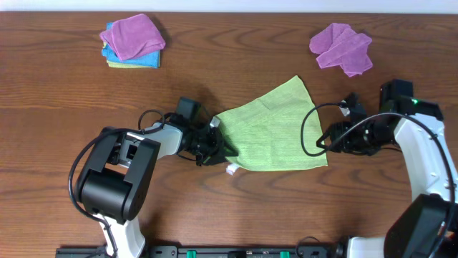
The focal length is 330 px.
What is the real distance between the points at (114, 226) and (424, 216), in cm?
45.5
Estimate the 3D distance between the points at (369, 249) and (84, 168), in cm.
50.7
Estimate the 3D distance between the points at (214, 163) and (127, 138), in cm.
36.0
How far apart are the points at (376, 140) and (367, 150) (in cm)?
6.8
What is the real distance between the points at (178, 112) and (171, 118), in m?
0.022
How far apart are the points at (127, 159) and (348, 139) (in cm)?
46.1
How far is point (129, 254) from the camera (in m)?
0.638
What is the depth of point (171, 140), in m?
0.660
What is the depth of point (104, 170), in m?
0.503
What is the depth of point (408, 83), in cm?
65.8
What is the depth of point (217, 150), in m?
0.838
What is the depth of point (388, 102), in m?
0.598
